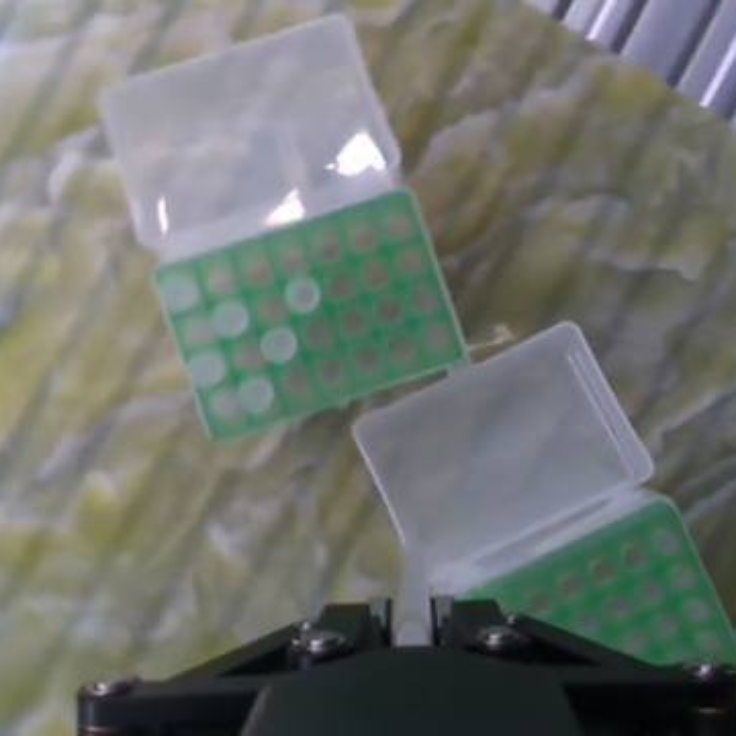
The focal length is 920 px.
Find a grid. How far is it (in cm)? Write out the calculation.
Pixel: (309, 309)
Edges: (182, 357), (441, 274)
Size in pixels = √((441 - 182)² + (357 - 274)²) = 272 px
True size ≈ 12.1 cm
Distance from the camera = focal length × true size / size in pixels = 920 × 12.1 / 272 = 40.9 cm
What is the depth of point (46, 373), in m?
0.54
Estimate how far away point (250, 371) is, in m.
0.41
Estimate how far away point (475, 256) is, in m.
0.56
